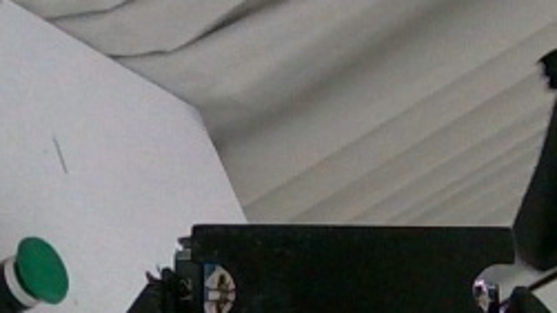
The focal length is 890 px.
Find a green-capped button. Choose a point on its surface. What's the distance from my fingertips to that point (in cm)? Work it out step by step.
Where the fingertips would meet: at (324, 283), depth ≈ 10.2 cm
Green-capped button: at (41, 271), depth ≈ 46.5 cm
Ahead = object depth - fingertip depth = 46.5 - 10.2 = 36.3 cm
Right of the fingertips ≈ -11.7 cm
Down from the fingertips ≈ 7.1 cm
Distance = √(ahead² + right² + down²) = √(36.3² + (-11.7)² + 7.1²) = 38.8 cm
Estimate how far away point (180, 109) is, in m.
1.032
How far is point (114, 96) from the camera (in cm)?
87.4
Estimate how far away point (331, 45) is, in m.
1.024
